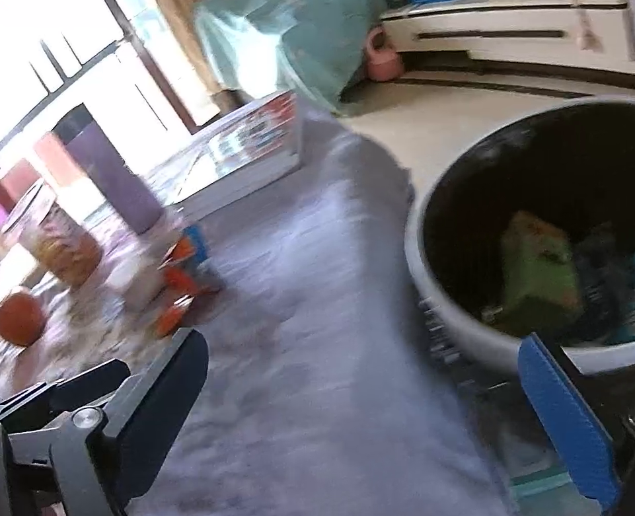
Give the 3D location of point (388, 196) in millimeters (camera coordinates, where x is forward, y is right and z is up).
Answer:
(318, 56, 49)

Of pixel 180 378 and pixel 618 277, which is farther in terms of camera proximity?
pixel 618 277

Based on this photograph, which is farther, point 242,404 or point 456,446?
point 242,404

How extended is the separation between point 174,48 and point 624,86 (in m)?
2.217

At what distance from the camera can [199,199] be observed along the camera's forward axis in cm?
41.8

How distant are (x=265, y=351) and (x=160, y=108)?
3149 mm

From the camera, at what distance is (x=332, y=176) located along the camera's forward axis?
0.342m

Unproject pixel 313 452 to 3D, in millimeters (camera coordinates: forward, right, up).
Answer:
(176, -4, -92)

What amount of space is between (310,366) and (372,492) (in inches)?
3.10

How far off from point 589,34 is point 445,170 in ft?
3.504

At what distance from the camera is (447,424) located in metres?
0.176

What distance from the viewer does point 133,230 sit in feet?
1.633

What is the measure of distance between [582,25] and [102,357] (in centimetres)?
130.0

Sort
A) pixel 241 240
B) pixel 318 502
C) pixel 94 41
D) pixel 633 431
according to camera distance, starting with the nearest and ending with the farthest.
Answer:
pixel 633 431
pixel 318 502
pixel 241 240
pixel 94 41

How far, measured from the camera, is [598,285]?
22.2 centimetres

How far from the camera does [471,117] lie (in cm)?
117.4

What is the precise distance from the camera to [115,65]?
2.635m

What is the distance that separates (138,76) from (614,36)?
10.181ft

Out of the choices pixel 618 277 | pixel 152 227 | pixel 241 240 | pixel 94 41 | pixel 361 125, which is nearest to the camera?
pixel 618 277

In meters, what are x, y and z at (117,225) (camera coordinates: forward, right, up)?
(0.581, -0.314, 0.044)

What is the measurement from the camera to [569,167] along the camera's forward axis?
0.758ft

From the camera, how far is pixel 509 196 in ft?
0.822

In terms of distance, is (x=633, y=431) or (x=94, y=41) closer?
(x=633, y=431)
